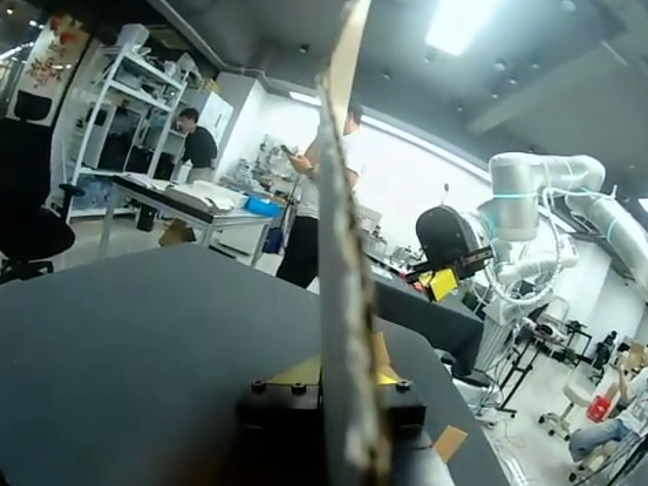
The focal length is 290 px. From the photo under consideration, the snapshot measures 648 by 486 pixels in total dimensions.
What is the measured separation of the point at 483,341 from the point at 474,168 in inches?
147.96

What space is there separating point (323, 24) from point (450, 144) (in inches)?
106.22

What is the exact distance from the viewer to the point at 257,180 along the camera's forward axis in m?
4.706

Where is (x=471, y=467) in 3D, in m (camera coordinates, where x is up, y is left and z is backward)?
(-0.278, -0.183, -0.243)

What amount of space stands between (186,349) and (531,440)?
7.793 ft

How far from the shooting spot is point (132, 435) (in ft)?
0.524

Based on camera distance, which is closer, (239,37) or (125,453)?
(125,453)

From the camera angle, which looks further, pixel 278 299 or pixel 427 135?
pixel 427 135

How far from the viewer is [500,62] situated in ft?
7.698

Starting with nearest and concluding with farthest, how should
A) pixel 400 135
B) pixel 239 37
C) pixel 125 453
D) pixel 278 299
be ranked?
pixel 125 453 → pixel 278 299 → pixel 239 37 → pixel 400 135

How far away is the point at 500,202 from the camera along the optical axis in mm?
481

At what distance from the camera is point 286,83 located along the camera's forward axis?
4.221 m

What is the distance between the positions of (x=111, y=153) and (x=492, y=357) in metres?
3.682

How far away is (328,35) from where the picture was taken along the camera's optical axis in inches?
132.73

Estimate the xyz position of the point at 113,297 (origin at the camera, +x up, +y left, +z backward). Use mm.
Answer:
(-76, 310, -336)

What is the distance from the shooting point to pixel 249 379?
1.021ft

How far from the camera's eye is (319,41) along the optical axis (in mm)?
3625
